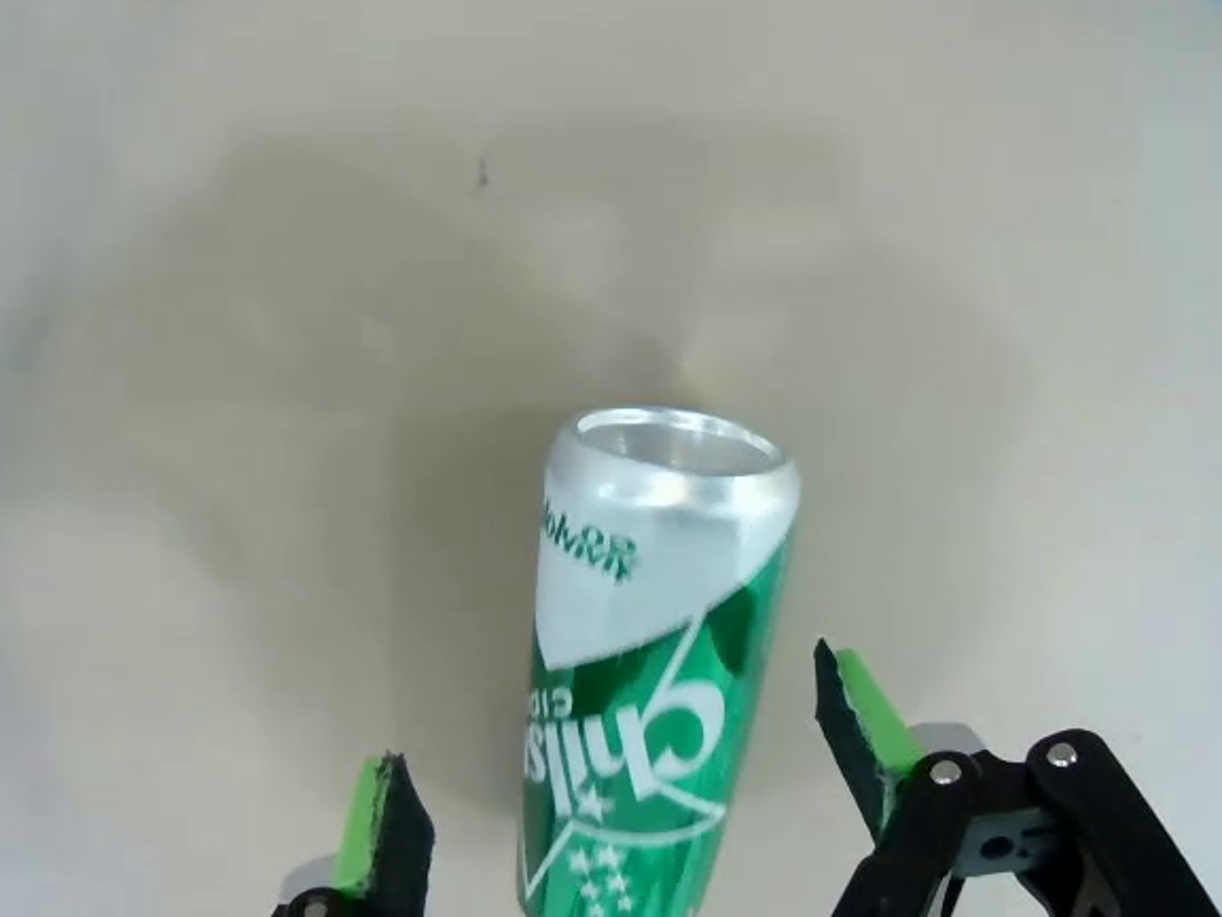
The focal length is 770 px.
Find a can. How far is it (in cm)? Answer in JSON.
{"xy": [672, 502], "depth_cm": 14.1}
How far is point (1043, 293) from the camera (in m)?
0.18
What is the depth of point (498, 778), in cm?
21.1
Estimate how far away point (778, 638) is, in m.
0.20
